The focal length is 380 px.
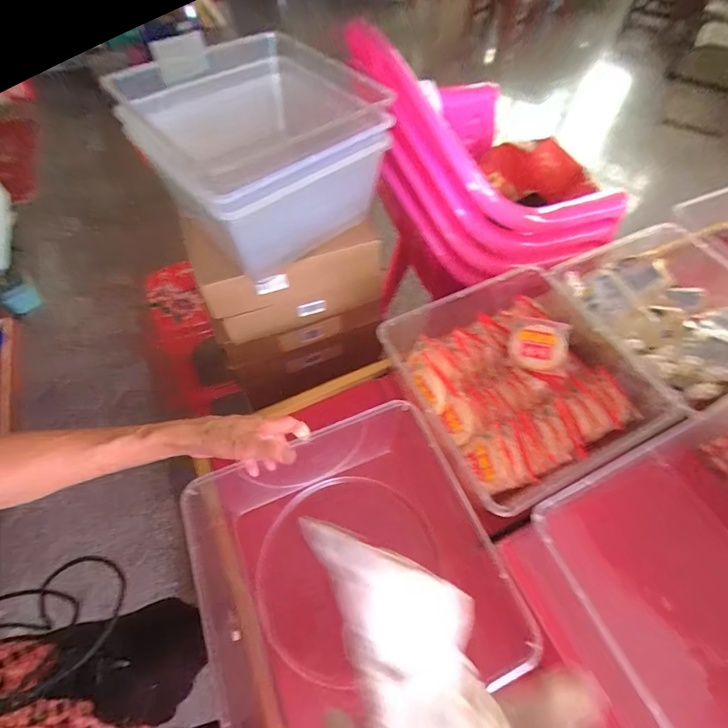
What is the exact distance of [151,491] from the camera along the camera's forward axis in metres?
1.191

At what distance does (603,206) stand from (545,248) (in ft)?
0.451

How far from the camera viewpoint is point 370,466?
1.937 ft

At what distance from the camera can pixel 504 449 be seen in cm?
53.4

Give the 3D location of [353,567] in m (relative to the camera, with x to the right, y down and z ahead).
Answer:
(-0.007, 0.129, 0.244)

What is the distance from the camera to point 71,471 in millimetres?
371

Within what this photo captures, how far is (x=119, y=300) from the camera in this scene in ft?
4.490

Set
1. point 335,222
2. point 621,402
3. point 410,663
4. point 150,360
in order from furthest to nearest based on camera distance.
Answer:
point 150,360, point 335,222, point 621,402, point 410,663

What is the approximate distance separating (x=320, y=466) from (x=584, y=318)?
47.2cm

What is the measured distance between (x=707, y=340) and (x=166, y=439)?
761mm

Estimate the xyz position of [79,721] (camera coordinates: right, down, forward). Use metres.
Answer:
(-0.238, 0.300, 0.323)

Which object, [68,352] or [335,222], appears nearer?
[335,222]

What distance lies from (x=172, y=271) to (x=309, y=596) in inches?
37.44

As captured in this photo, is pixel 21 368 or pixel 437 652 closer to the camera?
pixel 437 652

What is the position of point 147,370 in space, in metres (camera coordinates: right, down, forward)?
(-0.788, 0.022, 1.397)

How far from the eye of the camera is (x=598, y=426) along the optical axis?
54.9 cm

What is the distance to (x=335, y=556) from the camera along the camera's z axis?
0.246m

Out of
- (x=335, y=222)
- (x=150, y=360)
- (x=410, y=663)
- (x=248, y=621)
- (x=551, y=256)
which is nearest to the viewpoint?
(x=410, y=663)

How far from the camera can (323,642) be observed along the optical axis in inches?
19.04

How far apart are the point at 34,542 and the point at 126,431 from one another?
3.548ft

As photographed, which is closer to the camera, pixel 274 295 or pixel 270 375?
pixel 274 295

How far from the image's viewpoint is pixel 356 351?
90.8 cm
